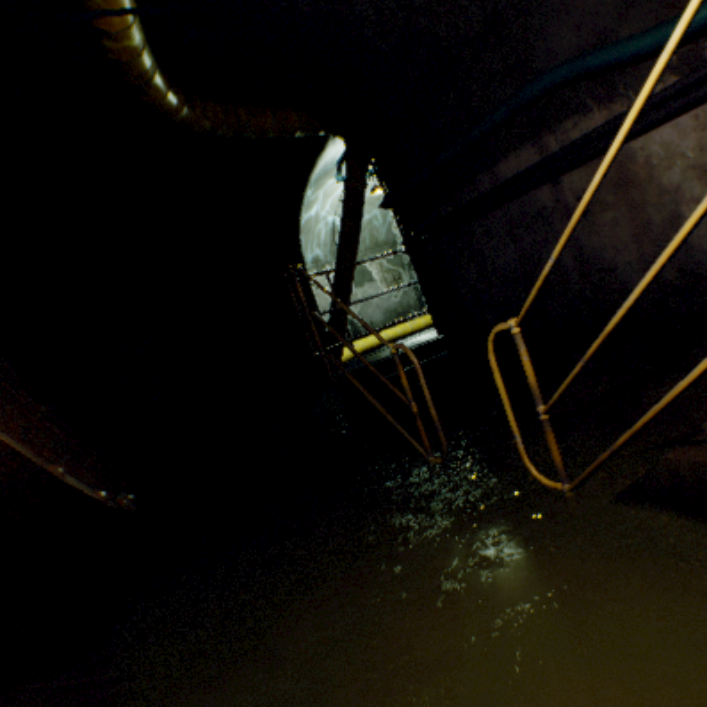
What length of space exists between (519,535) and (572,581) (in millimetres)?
652

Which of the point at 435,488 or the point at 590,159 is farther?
the point at 435,488

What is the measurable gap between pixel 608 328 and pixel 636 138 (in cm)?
183

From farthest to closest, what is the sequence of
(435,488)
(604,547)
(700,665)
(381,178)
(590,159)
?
(381,178)
(435,488)
(590,159)
(604,547)
(700,665)

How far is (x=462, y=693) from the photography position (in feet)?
7.07

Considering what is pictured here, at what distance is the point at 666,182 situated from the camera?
3.45 m

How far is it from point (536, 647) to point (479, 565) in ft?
2.72

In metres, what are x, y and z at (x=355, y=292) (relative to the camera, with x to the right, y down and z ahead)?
(0.14, -1.69, 16.47)

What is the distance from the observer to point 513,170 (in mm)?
4611

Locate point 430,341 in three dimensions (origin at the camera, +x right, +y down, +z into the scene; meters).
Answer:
(0.89, -0.12, 6.36)

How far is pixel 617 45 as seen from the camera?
3314mm

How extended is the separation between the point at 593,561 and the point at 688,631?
682mm

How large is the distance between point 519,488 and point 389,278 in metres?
13.9

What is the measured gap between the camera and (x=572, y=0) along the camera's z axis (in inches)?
141

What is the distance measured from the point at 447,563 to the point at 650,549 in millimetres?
1124

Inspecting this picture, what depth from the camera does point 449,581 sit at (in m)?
3.03

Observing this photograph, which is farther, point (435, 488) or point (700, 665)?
point (435, 488)

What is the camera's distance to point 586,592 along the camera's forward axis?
2473 mm

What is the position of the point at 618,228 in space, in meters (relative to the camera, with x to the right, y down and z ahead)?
(1.88, -0.86, 3.89)

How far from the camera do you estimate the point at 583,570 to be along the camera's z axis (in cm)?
265

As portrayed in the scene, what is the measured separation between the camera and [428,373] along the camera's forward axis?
19.4 feet

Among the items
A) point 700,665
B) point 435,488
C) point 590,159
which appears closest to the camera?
point 700,665
